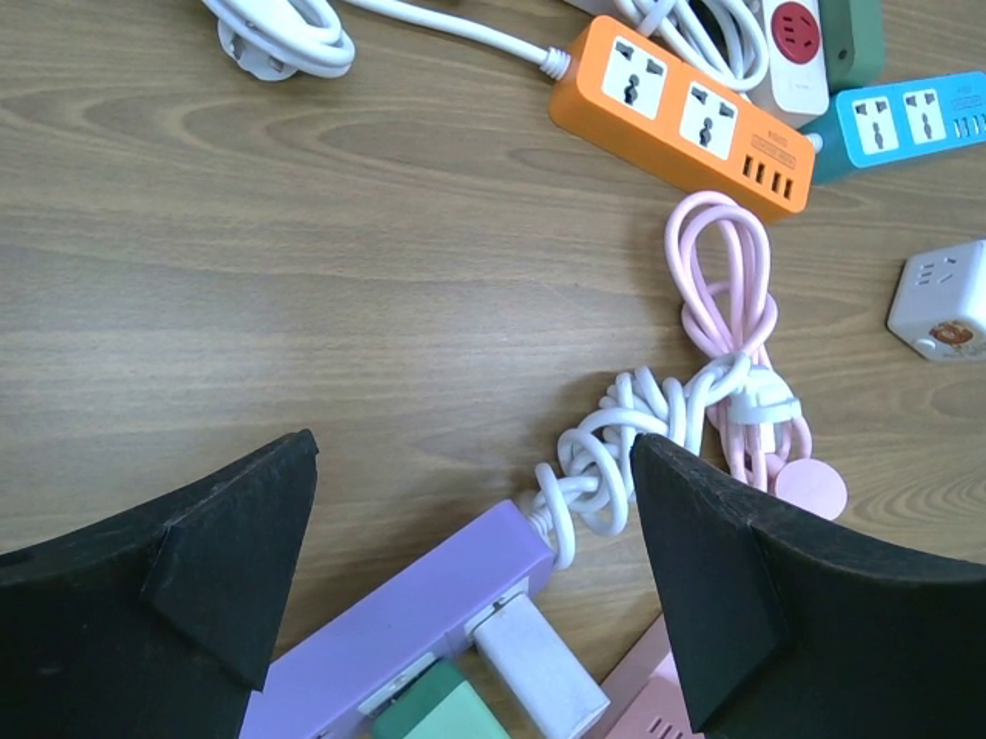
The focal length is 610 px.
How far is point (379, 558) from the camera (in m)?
0.28
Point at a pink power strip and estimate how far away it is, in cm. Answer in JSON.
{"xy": [641, 688], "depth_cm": 30.3}
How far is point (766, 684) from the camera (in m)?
0.08
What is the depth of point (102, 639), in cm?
7.0
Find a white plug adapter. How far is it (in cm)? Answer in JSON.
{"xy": [940, 304], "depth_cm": 37.9}
